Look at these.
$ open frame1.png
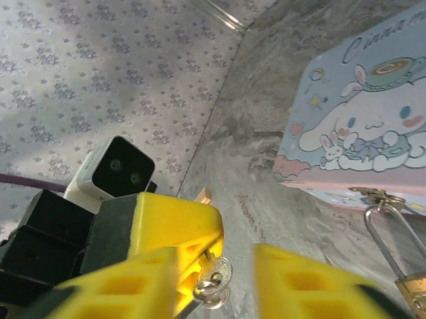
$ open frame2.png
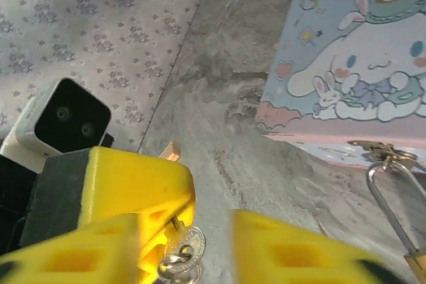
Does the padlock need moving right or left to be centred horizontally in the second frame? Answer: left
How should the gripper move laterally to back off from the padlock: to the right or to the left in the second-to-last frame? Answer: left
